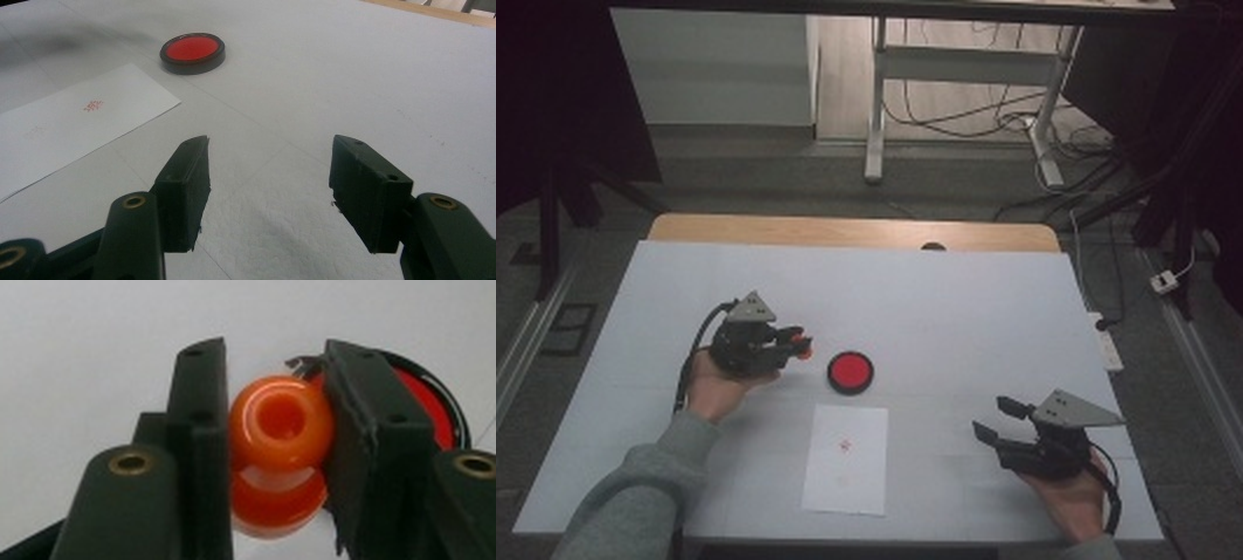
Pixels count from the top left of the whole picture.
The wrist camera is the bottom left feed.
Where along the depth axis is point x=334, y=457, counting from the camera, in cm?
10
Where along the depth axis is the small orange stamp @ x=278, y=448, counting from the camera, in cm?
10
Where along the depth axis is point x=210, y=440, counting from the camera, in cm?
8
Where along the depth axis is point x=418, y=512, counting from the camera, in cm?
8
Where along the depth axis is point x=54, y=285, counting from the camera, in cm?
22
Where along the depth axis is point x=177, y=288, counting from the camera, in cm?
23
